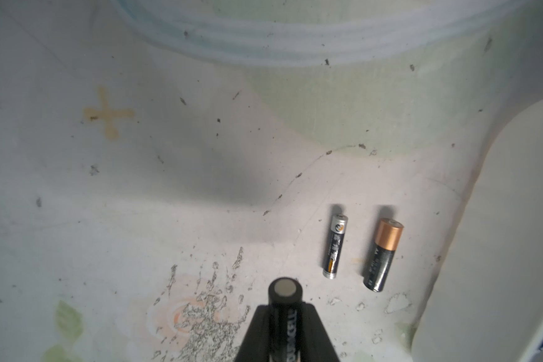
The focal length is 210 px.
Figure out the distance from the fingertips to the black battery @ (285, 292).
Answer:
about 0.017 m
